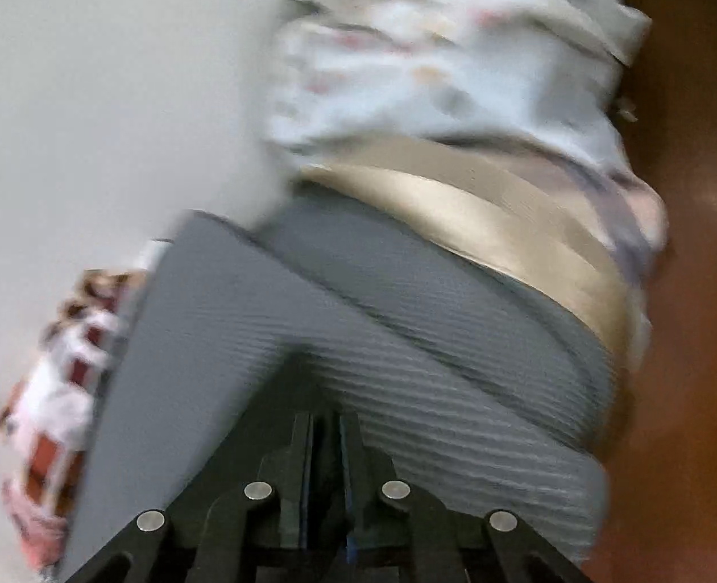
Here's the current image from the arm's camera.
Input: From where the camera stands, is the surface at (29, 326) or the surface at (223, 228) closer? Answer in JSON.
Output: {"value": "surface at (223, 228)"}
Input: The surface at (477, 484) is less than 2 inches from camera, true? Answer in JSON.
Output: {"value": false}
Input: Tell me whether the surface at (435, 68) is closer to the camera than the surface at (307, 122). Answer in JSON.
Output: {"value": true}
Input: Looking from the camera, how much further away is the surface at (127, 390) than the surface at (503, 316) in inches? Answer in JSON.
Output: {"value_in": 5.2}
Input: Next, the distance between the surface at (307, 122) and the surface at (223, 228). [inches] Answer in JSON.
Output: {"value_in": 9.4}
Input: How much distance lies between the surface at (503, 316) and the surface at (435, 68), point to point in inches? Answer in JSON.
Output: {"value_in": 9.8}
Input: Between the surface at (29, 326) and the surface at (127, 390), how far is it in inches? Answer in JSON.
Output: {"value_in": 13.0}
